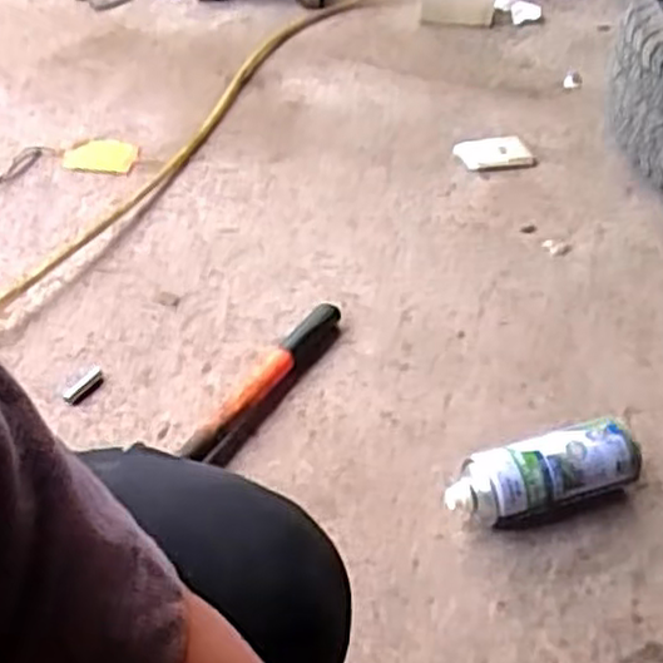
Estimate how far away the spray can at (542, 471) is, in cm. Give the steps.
Edge pixels: (442, 501), (638, 444)
Real size ≈ 19.4 cm
Size in pixels = sqrt((638 - 442)^2 + (501 - 444)^2) = 204 px
Focal length ≈ 860 px
Depth = focal length * real size / size in pixels = 860 * 19.4 / 204 = 81.8 cm
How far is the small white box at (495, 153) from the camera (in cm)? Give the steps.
Edge pixels: (454, 157), (530, 150)
Real size ≈ 11.7 cm
Size in pixels = sqrt((530 - 454)^2 + (157 - 150)^2) = 76 px
Depth = focal length * real size / size in pixels = 860 * 11.7 / 76 = 132.4 cm
